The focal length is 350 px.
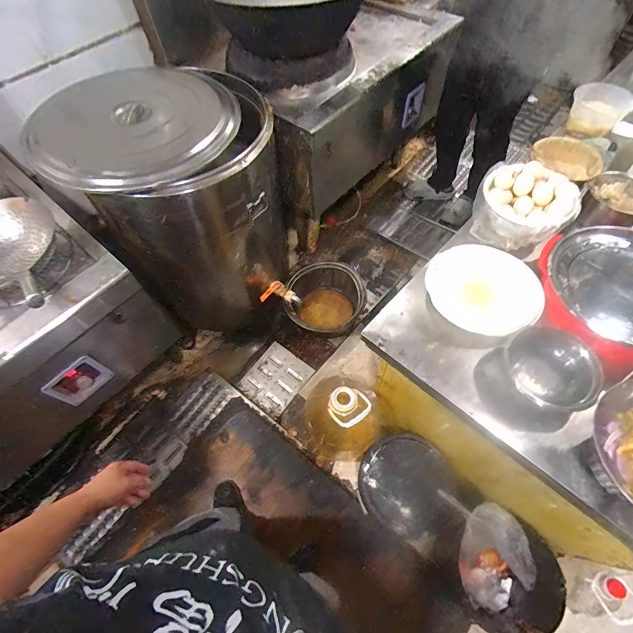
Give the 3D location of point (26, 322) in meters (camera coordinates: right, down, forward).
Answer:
(-0.715, 0.015, 0.857)

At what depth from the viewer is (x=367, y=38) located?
1654 mm

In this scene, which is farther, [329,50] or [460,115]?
[460,115]

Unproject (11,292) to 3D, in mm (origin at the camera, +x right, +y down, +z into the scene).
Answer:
(-820, -65, 935)

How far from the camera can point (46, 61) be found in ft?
3.680

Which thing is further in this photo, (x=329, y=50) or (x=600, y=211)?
(x=329, y=50)

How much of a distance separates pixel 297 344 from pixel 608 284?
4.076 ft

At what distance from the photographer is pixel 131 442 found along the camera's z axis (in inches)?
58.77

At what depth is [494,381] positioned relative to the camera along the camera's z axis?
2.421 ft

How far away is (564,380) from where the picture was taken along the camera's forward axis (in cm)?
69.7

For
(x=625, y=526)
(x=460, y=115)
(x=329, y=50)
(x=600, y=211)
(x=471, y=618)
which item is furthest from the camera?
(x=460, y=115)

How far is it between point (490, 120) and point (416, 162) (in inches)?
21.66

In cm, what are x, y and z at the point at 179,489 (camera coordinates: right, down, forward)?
(-55.0, 69.4, 140.1)

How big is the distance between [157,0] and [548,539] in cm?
219.3

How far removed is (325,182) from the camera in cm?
148.1

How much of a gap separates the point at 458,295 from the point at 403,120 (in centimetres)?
115.5

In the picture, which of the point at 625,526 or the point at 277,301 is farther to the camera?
the point at 277,301

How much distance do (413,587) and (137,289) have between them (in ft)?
4.322

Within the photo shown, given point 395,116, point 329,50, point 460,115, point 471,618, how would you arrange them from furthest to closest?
point 460,115
point 395,116
point 329,50
point 471,618

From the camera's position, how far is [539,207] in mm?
866

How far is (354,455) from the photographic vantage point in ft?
4.607

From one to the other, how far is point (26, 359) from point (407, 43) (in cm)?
175.0

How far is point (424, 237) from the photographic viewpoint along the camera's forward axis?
1969 mm
